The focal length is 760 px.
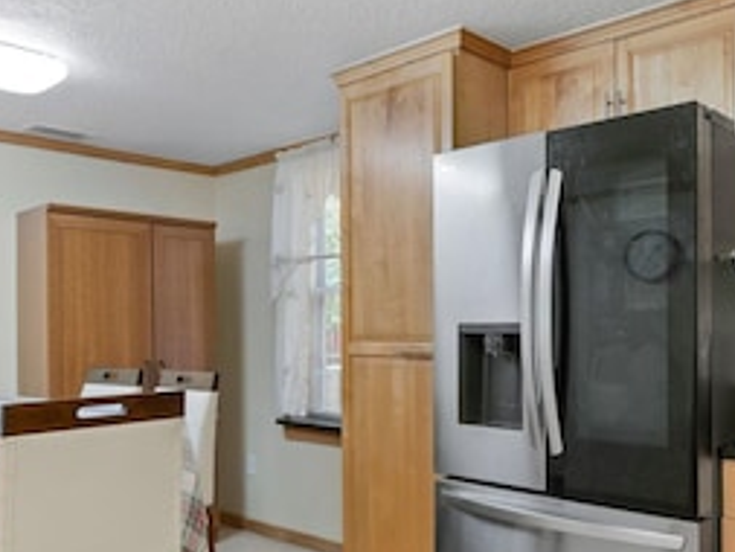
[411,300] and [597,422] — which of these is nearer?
[597,422]

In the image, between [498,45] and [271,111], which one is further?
[271,111]

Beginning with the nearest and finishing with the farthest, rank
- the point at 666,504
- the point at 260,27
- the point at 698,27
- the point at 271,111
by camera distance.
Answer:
the point at 666,504 → the point at 698,27 → the point at 260,27 → the point at 271,111

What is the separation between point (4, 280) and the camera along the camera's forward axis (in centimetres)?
425

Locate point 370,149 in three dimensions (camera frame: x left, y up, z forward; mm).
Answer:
(-33, 482, 3079)

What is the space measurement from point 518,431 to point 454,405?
0.85ft

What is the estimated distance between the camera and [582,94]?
107 inches

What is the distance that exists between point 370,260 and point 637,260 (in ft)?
4.04

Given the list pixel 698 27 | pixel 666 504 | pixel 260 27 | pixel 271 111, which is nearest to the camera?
pixel 666 504

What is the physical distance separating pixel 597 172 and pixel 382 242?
1.04 meters

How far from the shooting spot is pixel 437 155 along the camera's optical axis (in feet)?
8.73

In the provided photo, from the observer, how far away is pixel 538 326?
218 centimetres

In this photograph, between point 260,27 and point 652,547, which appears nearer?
point 652,547

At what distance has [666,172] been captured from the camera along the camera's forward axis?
2005mm

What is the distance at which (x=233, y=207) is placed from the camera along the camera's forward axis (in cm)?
507

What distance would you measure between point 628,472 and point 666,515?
0.15 meters

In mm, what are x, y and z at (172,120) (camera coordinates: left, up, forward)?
(951, 761, 4075)

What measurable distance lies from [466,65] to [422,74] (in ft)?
0.56

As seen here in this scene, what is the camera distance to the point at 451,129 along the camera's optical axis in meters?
2.76

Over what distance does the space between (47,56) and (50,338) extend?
150 cm

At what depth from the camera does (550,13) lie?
2.61 metres

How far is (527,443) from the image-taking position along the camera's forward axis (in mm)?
2247

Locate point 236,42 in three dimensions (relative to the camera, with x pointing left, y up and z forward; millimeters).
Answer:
(458, 846, 2981)
